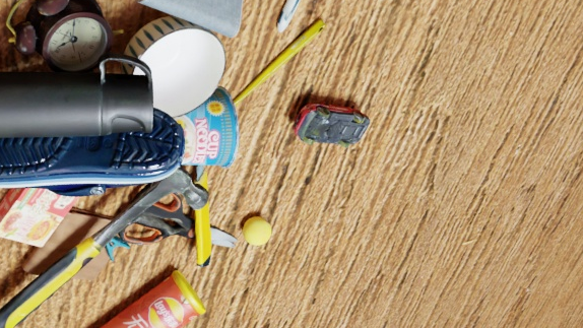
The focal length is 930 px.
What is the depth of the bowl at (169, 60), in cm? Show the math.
Opposite edges: (155, 19), (202, 104)
Real size across the line of sight ~ 10.7 cm
Size in the image = sqrt((202 - 155)**2 + (104 - 19)**2) = 97 px
Depth = focal length * real size / size in the image = 930 * 10.7 / 97 = 102.6 cm
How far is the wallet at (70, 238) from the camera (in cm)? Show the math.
Opposite edges: (23, 260), (110, 260)
Real size across the line of sight ~ 11.0 cm
Size in the image = 110 - 23 = 87 px
Depth = focal length * real size / size in the image = 930 * 11.0 / 87 = 117.6 cm
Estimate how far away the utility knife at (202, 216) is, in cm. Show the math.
Opposite edges: (198, 165), (205, 265)
Real size across the line of sight ~ 13.3 cm
Size in the image = sqrt((205 - 198)**2 + (265 - 165)**2) = 100 px
Depth = focal length * real size / size in the image = 930 * 13.3 / 100 = 123.7 cm
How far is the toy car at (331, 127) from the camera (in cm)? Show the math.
Opposite edges: (296, 121), (368, 128)
Real size across the line of sight ~ 9.5 cm
Size in the image = sqrt((368 - 296)**2 + (128 - 121)**2) = 72 px
Depth = focal length * real size / size in the image = 930 * 9.5 / 72 = 122.7 cm
